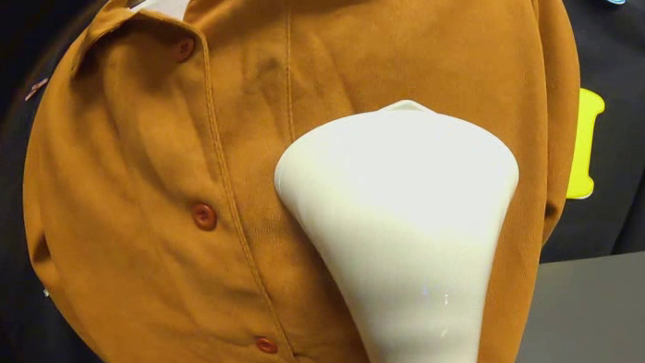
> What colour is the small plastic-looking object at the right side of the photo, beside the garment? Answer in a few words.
Bright yellow
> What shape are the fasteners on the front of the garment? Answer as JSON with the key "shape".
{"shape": "round"}
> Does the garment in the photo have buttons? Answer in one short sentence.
Yes, the garment has buttons down its front.
> Give the depth of the shirt at x=202, y=173 relative to the camera. (Unit: cm)
In this image, the depth of the shirt at x=202, y=173 is roughly 13.9 centimeters.
